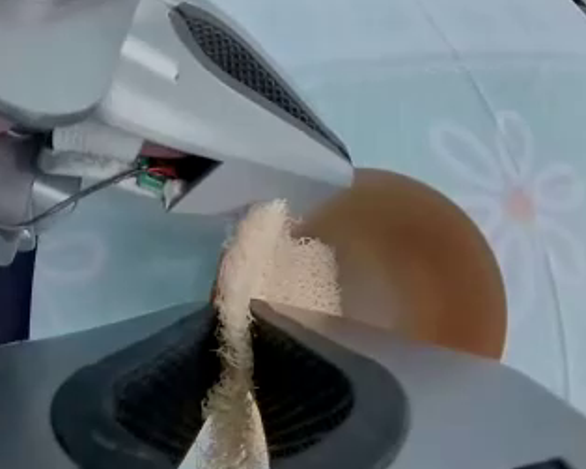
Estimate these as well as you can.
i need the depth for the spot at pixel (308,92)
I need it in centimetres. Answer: 20.1 centimetres
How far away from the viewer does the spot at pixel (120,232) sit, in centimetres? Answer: 17.5 centimetres
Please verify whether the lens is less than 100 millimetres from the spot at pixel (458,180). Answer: Nope
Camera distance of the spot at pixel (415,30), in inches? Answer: 8.5 inches
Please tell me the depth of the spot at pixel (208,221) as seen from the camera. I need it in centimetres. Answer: 17.7 centimetres
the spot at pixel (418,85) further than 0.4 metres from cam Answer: Nope
